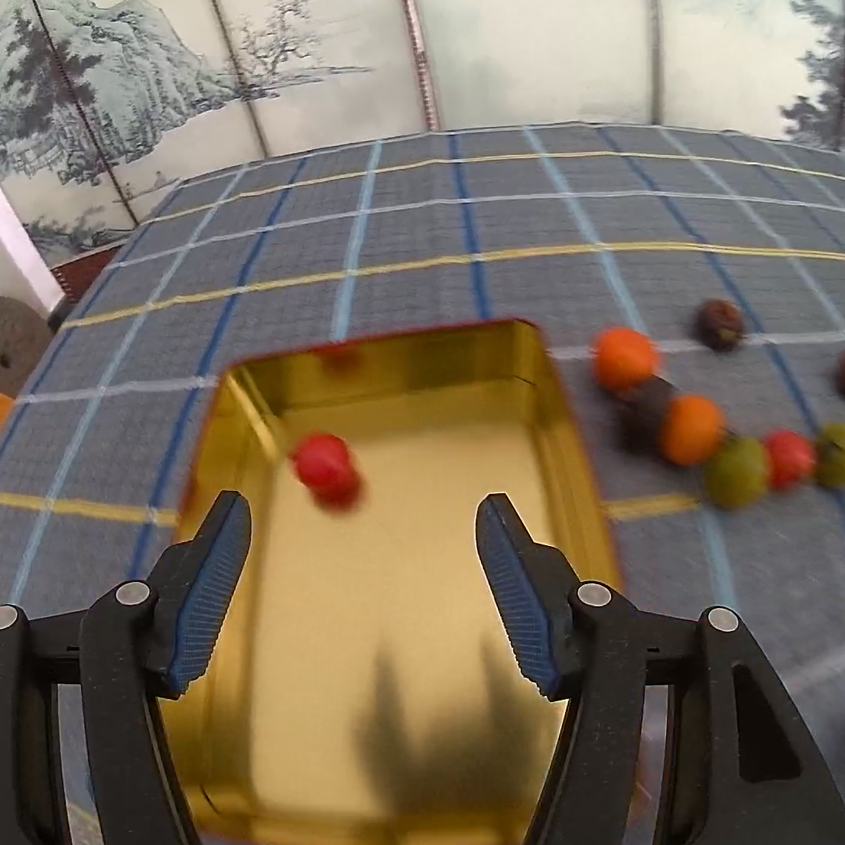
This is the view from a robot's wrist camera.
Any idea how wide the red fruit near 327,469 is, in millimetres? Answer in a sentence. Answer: The breadth of the red fruit near 327,469 is about 29 millimetres.
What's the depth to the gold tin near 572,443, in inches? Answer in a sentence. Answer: From the viewpoint of this photo, the gold tin near 572,443 is 7.4 inches away.
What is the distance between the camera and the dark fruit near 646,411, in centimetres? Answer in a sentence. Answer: The dark fruit near 646,411 is at a depth of 19.8 centimetres.
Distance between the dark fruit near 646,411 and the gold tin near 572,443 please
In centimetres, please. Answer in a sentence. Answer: The segment joining the dark fruit near 646,411 and the gold tin near 572,443 has a length of 5.0 centimetres.
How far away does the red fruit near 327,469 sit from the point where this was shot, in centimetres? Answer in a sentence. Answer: The depth of the red fruit near 327,469 is 22.8 centimetres.
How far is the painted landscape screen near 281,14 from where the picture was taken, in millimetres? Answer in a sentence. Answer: In camera coordinates, the painted landscape screen near 281,14 has a depth of 800 millimetres.
